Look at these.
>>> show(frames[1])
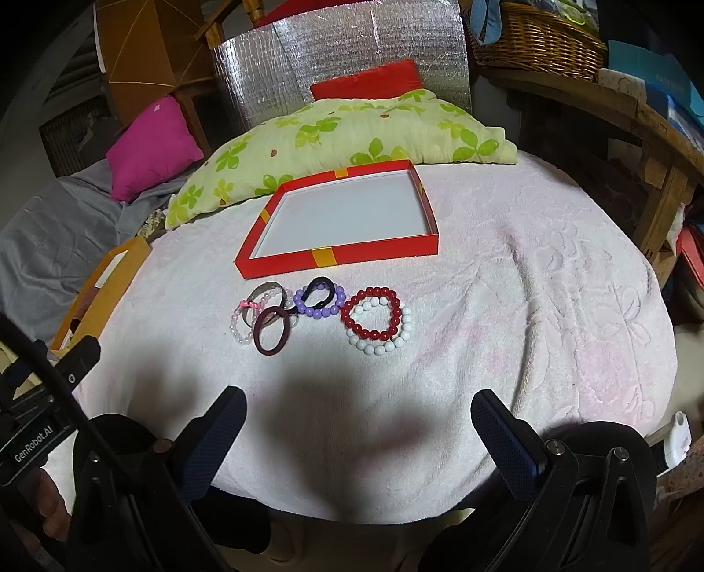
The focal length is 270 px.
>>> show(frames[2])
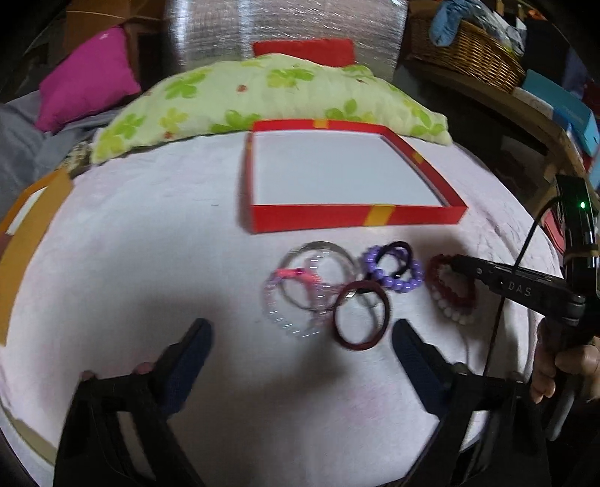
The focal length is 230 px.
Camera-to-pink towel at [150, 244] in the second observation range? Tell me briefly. Roughly 20 centimetres.
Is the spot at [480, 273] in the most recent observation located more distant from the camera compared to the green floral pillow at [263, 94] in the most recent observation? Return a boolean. False
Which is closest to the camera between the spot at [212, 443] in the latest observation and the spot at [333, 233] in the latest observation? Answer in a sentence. The nearer one is the spot at [212, 443] in the latest observation.
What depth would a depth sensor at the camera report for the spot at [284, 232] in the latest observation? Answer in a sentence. The spot at [284, 232] in the latest observation sits about 22 centimetres away.
